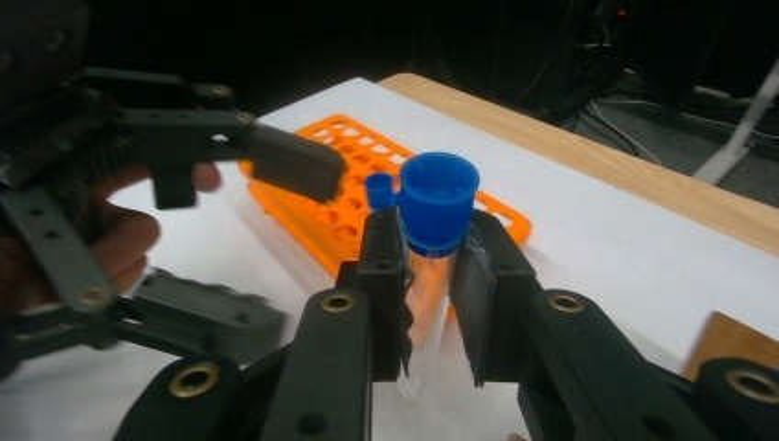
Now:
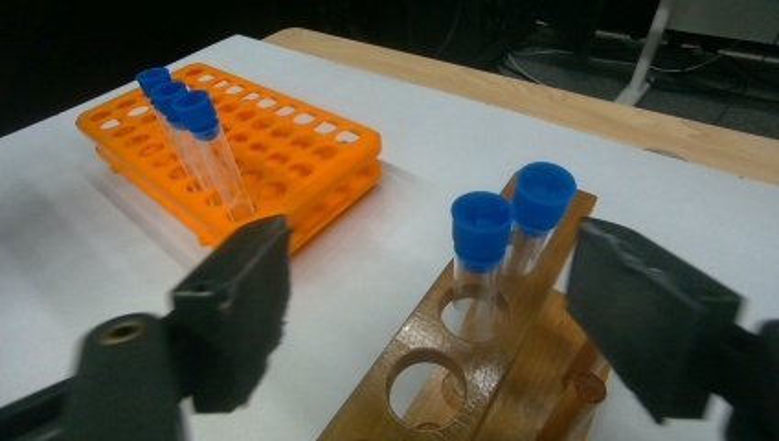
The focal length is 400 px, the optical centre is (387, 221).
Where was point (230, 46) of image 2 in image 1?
[352, 90]
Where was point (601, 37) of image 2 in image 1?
[698, 93]
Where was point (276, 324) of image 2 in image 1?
on the gripper
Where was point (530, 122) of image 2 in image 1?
[665, 215]
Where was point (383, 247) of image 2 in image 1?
hidden
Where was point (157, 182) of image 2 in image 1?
[320, 240]
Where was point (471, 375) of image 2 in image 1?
out of view
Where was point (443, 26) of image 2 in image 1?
[531, 69]
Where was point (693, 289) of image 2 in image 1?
on the gripper
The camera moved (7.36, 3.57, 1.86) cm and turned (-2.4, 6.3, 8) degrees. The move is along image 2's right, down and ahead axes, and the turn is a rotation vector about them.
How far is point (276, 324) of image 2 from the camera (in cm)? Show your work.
Same point in image 1: it moves with the camera, so can't triangulate
Depth ≈ 8.6 cm
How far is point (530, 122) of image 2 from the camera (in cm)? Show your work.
Same point in image 1: (665, 215)
Lens distortion: small
With the camera's turn undone = (665, 215) rotated by (2.4, -6.3, -8) degrees = (601, 166)
Shift in x = 601 − 530 = 71 px
Pixels from centre = 601 − 387 = 214 px
Depth = (focal length × move right − pixels from centre × move ahead) ÷ shift = (400 × 7.36 − 214 × 1.86) ÷ 71 = (2944 − 398.04) ÷ 71 = 2545.96 ÷ 71 = 35.9 cm
